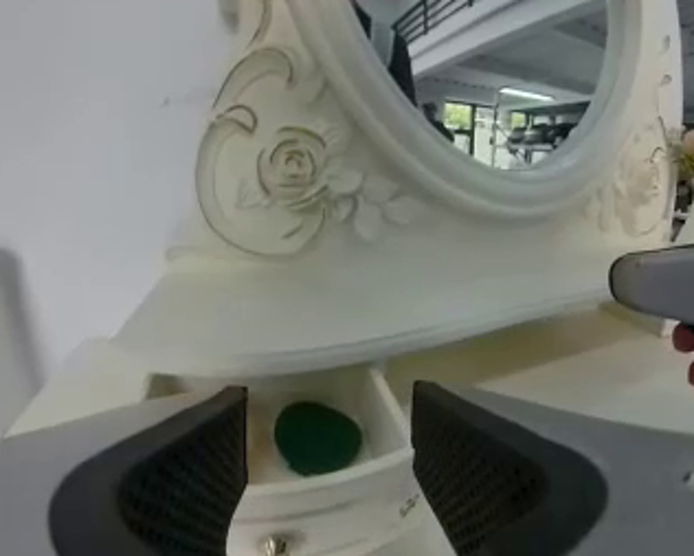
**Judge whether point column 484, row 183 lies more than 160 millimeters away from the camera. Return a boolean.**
True

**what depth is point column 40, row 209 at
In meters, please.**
0.27 meters.

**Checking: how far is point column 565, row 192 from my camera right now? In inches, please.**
13 inches.

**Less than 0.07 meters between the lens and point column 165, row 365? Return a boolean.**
False

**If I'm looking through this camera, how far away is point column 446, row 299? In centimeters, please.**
26 centimeters.

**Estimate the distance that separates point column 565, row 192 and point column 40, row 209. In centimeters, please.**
58 centimeters.

